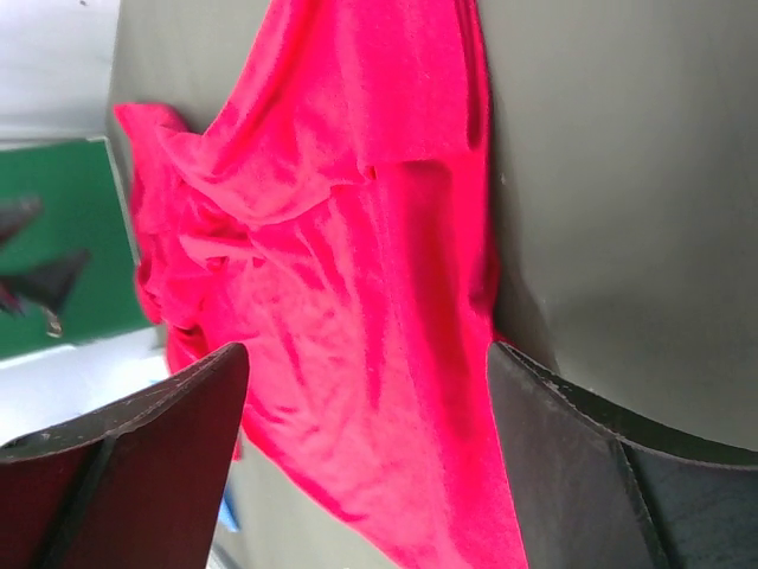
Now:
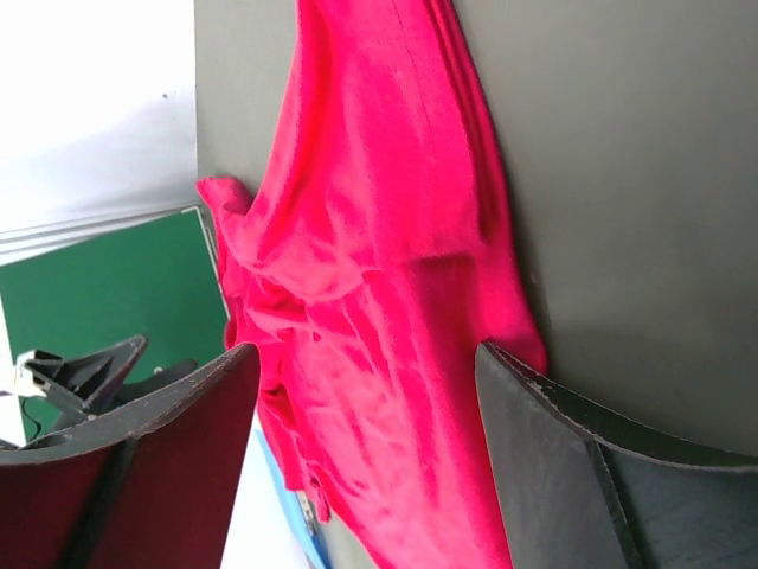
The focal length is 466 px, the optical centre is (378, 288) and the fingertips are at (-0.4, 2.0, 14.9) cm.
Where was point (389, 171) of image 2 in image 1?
[381, 85]
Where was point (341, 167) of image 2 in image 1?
[317, 87]
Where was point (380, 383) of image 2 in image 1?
[331, 297]
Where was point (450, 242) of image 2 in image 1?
[440, 147]
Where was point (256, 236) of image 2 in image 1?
[219, 146]
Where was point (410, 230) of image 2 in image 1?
[401, 134]
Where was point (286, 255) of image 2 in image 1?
[245, 171]
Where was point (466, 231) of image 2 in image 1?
[455, 138]
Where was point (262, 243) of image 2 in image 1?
[223, 155]
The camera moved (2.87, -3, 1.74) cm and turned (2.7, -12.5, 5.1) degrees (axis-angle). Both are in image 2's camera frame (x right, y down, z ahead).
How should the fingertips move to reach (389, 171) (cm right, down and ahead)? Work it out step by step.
Match in image 1: (381, 85)
Lens distortion: small
With the camera's turn undone = (381, 85) rotated by (-2.7, 12.5, -5.1) degrees = (466, 103)
Parallax in x = 466 - 389 = 77 px
Pixels from centre = 466 - 378 = 88 px
Depth = (focal length * move right - pixels from centre * move ahead) / parallax = (466 * 2.87 - 88 * 1.74) / 77 = (1337.42 - 153.12) / 77 = 1184.3 / 77 = 15.4 cm
Right of the camera = (x - centre x) * depth / focal length = (389 - 378) * 15.4 / 466 = 0.4 cm
Down from the camera = (y - centre y) * depth / focal length = (171 - 288) * 15.4 / 466 = -3.9 cm
From the fingertips = (right, down, depth) - fingertips = (0.4, -3.9, 15.4) - (-0.4, 2.0, 14.9) = (0.8, -5.9, 0.5) cm
Would closing now pinch that exact spot? no
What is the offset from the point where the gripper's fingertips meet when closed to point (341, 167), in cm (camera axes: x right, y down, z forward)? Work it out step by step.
Match in image 1: (317, 87)
Lens distortion: small
With the camera's turn undone = (317, 87) rotated by (-2.7, 12.5, -5.1) degrees = (403, 116)
Parallax in x = 403 - 341 = 62 px
Pixels from centre = 403 - 378 = 25 px
Depth = (focal length * move right - pixels from centre * move ahead) / parallax = (466 * 2.87 - 25 * 1.74) / 62 = (1337.42 - 43.5) / 62 = 1293.92 / 62 = 20.9 cm
Right of the camera = (x - centre x) * depth / focal length = (341 - 378) * 20.9 / 466 = -1.7 cm
Down from the camera = (y - centre y) * depth / focal length = (167 - 288) * 20.9 / 466 = -5.4 cm
From the fingertips = (right, down, depth) - fingertips = (-1.7, -5.4, 20.9) - (-0.4, 2.0, 14.9) = (-1.3, -7.4, 6.0) cm
Would closing now pinch that exact spot? no
